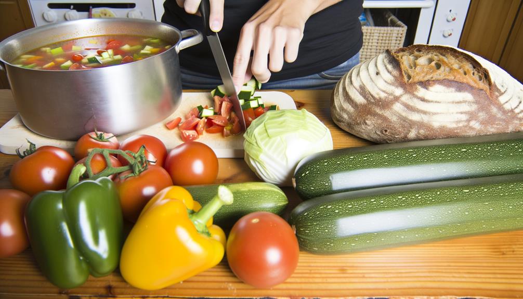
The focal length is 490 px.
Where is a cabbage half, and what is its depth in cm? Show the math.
Location: (283, 142)
Opposite edges: (245, 161), (322, 122)
Size in the image = sqrt((322 - 245)^2 + (161 - 122)^2) = 86 px
Actual size ≈ 10.0 cm
Distance from the camera = focal length * actual size / size in the image = 490 * 10.0 / 86 = 57.0 cm
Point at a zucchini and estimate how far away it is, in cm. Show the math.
Location: (242, 200)
Opposite edges: (194, 199), (286, 199)
Size in the image = 286 - 194 = 92 px
Actual size ≈ 9.6 cm
Distance from the camera = focal length * actual size / size in the image = 490 * 9.6 / 92 = 51.1 cm
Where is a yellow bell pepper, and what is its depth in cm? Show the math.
Location: (173, 239)
Opposite edges: (126, 281), (230, 191)
Size in the image = sqrt((230 - 126)^2 + (281 - 191)^2) = 138 px
Actual size ≈ 12.3 cm
Distance from the camera = focal length * actual size / size in the image = 490 * 12.3 / 138 = 43.7 cm
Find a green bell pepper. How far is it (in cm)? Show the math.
Location: (76, 230)
Opposite edges: (61, 287), (84, 167)
Size in the image = sqrt((84 - 61)^2 + (287 - 167)^2) = 122 px
Actual size ≈ 11.0 cm
Distance from the camera = focal length * actual size / size in the image = 490 * 11.0 / 122 = 44.2 cm
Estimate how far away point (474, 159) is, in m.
0.538
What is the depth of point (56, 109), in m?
0.599
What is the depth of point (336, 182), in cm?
52.4
